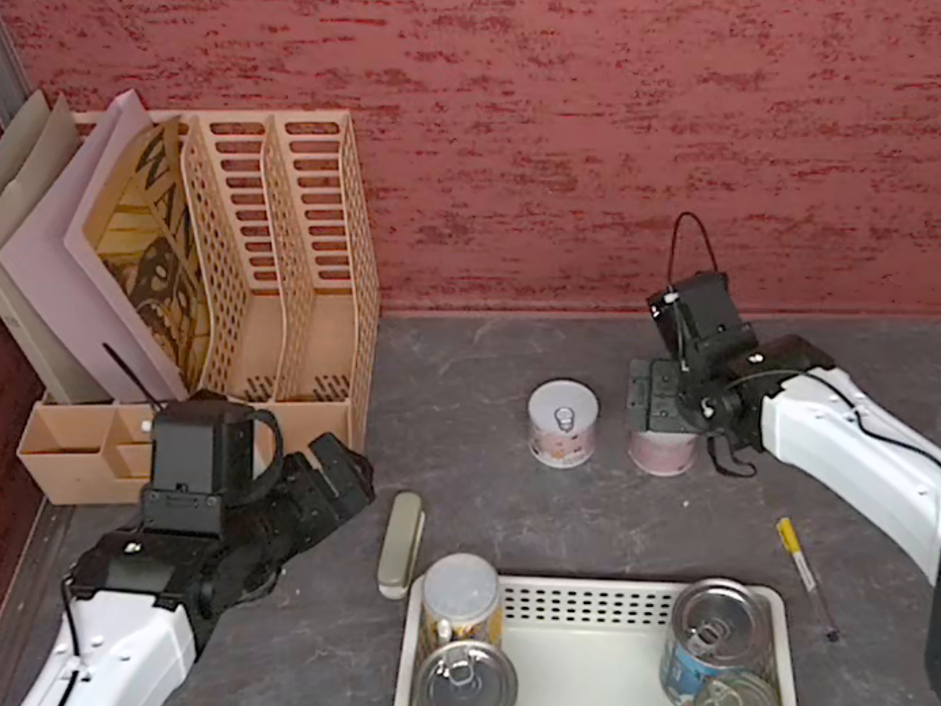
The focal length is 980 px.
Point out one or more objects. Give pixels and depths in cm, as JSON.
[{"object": "dark blue silver-top can", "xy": [465, 686], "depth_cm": 81.5}, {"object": "yellow can with white lid", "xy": [460, 602], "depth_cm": 82.7}, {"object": "pink file folder", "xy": [71, 310], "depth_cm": 95.8}, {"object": "yellow black patterned magazine", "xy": [147, 226], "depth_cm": 101.5}, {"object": "beige file folder", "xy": [56, 372], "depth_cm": 99.1}, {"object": "peach plastic desk organizer", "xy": [292, 193], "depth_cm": 111.6}]
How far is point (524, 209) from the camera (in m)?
1.147
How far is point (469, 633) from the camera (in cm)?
83.1
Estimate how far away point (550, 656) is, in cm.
94.4
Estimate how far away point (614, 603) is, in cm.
92.3
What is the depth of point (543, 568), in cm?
101.9
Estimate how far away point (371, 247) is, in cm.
118.3
